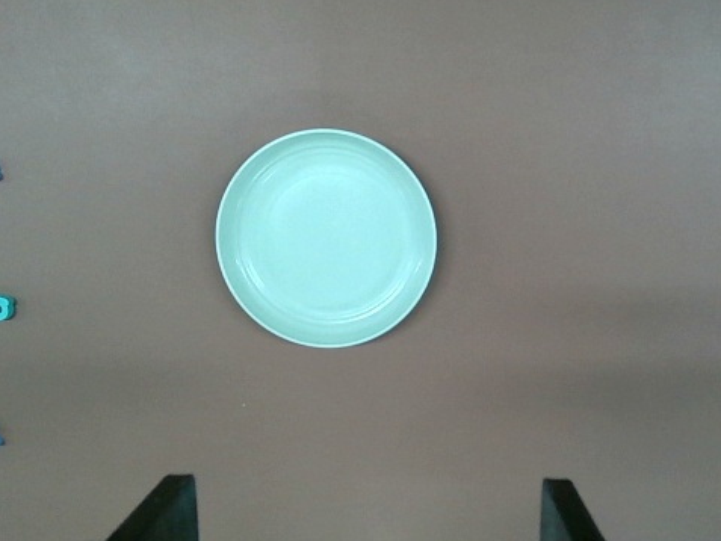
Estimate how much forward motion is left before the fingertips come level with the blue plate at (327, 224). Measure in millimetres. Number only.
392

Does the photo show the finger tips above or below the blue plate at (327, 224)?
below

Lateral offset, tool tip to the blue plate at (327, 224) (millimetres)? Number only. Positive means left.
+66

